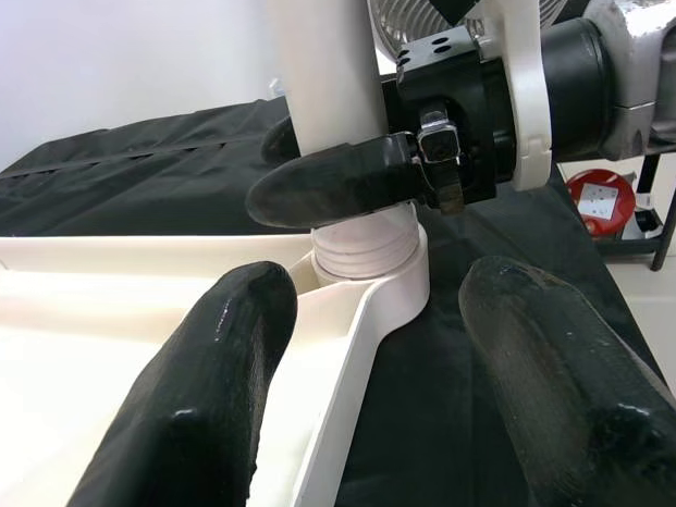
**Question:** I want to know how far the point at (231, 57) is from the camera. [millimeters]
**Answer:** The point at (231, 57) sits about 859 mm away.

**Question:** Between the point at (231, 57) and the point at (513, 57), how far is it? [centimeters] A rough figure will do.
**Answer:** Around 84 cm.

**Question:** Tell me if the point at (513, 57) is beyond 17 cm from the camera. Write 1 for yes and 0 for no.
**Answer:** 0

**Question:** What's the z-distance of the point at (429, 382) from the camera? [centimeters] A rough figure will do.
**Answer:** The depth is 19 cm.

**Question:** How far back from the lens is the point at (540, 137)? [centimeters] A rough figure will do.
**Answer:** The camera is 14 cm from the point at (540, 137).

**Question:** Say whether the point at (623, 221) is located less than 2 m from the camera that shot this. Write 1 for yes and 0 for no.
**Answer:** 1

